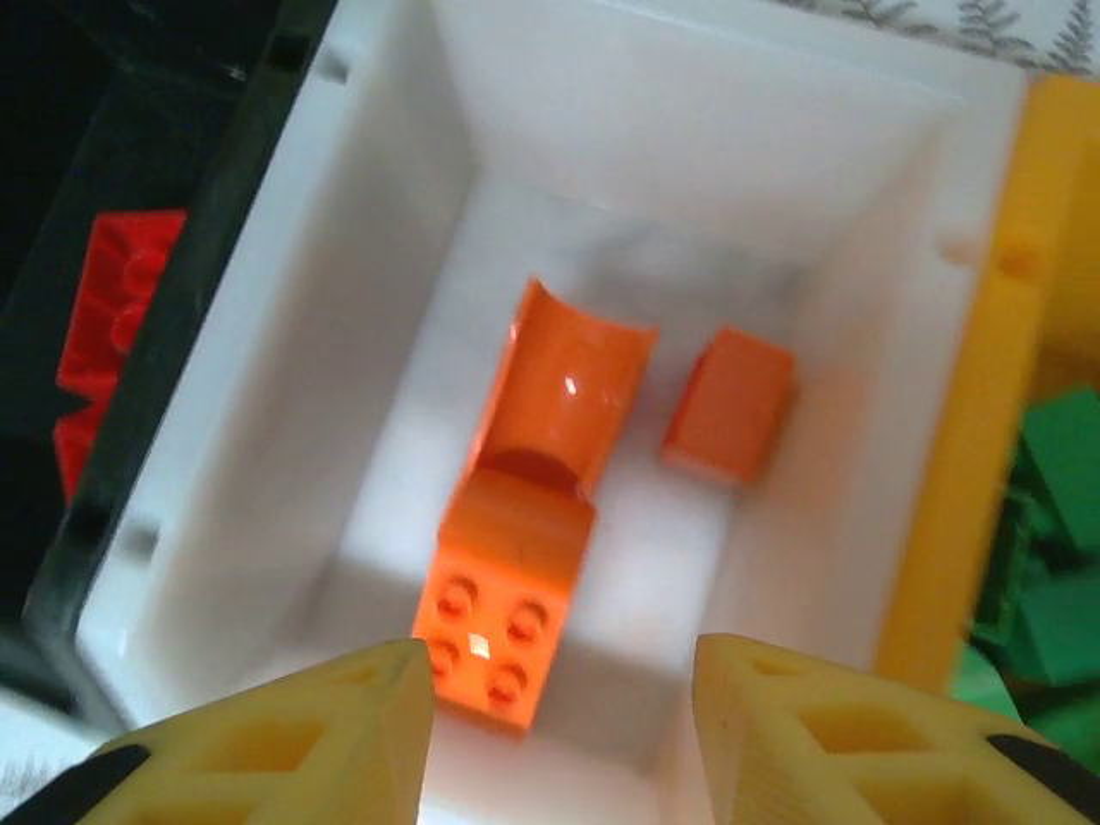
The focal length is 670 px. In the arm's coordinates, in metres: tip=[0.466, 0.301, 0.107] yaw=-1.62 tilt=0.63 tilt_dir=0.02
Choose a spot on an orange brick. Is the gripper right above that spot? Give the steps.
Orange brick: pixel (501, 611)
Spot straight below the gripper: (574, 622)
Offset right in the image ≈ -0.015 m
Offset up in the image ≈ 0.002 m
Image right, in the arm's axes = (cos(yaw), sin(yaw)) = (cos(-1.62), sin(-1.62)) = (-0.049, -0.999)
Image up, in the arm's axes = (-sin(yaw), cos(yaw)) = (0.999, -0.049)
Move = offset right * image right + offset up * image up = -0.015 * (-0.049, -0.999) + 0.002 * (0.999, -0.049) = (0.003, 0.015) m
New position = tip + move = (0.466, 0.301) + (0.003, 0.015) = (0.469, 0.316) m
Length of the move = sqrt(0.003^2 + 0.015^2) = 0.015 m
Lined up (within 0.02 m)? 0.015 < 0.02, so yes
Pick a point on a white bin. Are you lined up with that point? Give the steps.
White bin: pixel (413, 342)
Spot straight below the gripper: (574, 622)
Offset right in the image ≈ -0.044 m
Offset up in the image ≈ 0.072 m
Image right, in the arm's axes = (cos(yaw), sin(yaw)) = (cos(-1.62), sin(-1.62)) = (-0.049, -0.999)
Image up, in the arm's axes = (-sin(yaw), cos(yaw)) = (0.999, -0.049)
Move = offset right * image right + offset up * image up = -0.044 * (-0.049, -0.999) + 0.072 * (0.999, -0.049) = (0.074, 0.040) m
New position = tip + move = (0.466, 0.301) + (0.074, 0.040) = (0.540, 0.341) m
Length of the move = sqrt(0.074^2 + 0.040^2) = 0.084 m
Lined up (within 0.02 m)? 0.084 >= 0.02, so no
